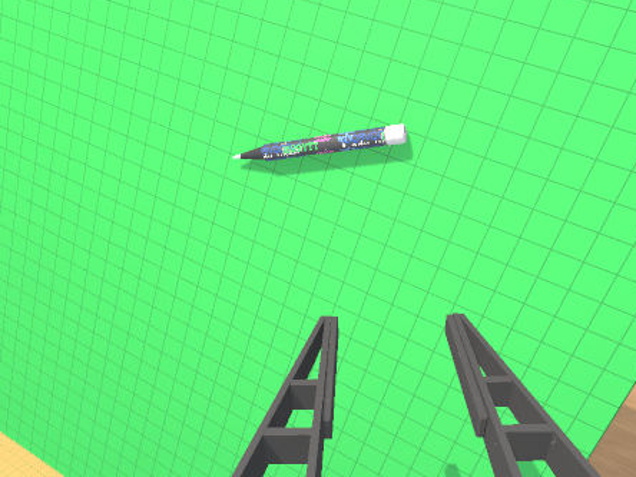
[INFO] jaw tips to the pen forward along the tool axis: 4.3 inches
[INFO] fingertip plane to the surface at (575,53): 3.8 inches
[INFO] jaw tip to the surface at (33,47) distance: 13.3 inches
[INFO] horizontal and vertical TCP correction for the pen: left: 1.1 inches / up: 1.4 inches
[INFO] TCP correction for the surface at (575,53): right: 3.7 inches / up: 3.3 inches
